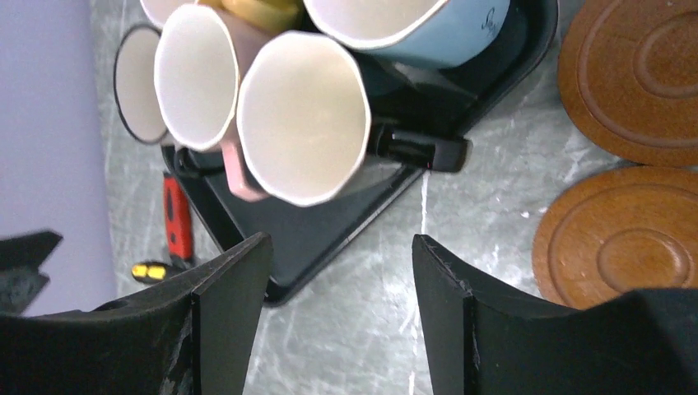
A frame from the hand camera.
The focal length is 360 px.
the surface at (19, 84) depth = 0.455 metres
distance from the surface at (457, 24) to the surface at (659, 48) = 0.113 metres
true distance the surface at (625, 245) to the surface at (19, 84) = 0.661 metres
distance camera to the surface at (326, 164) = 0.171 metres
Euclidean the surface at (274, 113)–the surface at (326, 164) = 0.042 metres
farther object (the surface at (661, 252) | the surface at (457, 24)) = the surface at (661, 252)
camera range to the surface at (625, 245) = 0.199 metres
